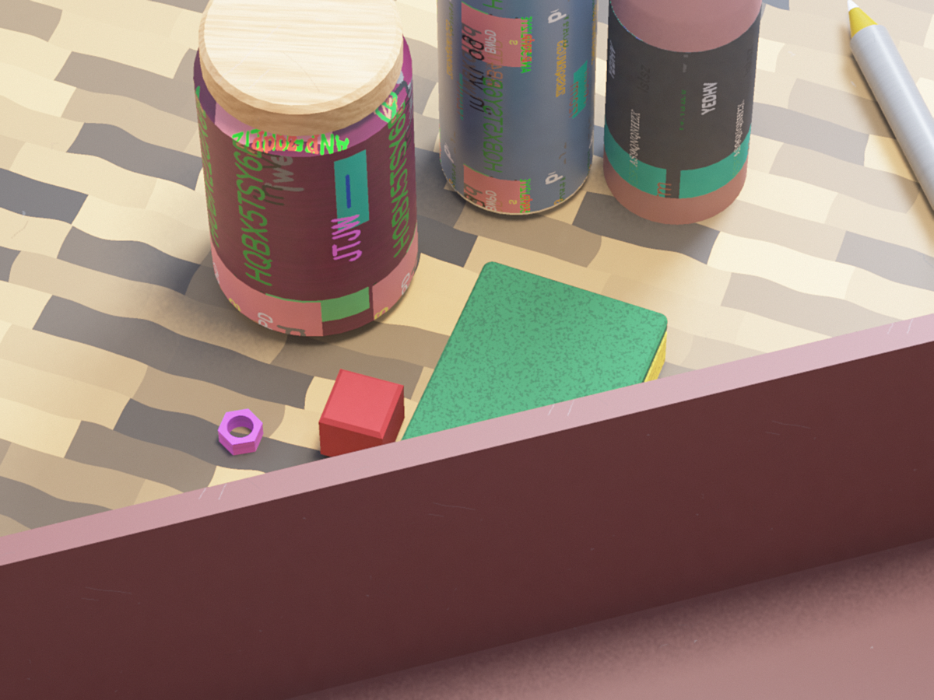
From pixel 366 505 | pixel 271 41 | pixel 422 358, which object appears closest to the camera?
pixel 366 505

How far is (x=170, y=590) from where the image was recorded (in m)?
1.134

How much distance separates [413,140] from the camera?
124.4 centimetres

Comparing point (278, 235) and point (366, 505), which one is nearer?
point (366, 505)

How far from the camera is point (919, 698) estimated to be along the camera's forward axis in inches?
47.41

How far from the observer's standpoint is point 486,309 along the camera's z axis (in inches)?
49.73

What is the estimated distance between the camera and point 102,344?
1.287 m

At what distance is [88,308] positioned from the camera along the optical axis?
1295 millimetres

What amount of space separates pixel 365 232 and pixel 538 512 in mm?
134

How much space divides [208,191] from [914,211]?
24.6cm

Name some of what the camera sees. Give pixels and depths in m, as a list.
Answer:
- cube (360,414): 1.244 m
- nut (237,421): 1.265 m

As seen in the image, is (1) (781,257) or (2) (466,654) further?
(1) (781,257)

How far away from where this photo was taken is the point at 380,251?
4.122 feet

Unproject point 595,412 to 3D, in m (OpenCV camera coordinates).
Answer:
(0.038, 0.018, 1.126)

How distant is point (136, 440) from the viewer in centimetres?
126.5

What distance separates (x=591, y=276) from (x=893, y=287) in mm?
102

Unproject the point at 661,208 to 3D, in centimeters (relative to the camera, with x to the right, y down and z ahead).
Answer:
(6.6, -4.8, 130.7)

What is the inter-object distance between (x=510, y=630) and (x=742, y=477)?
9.4 cm
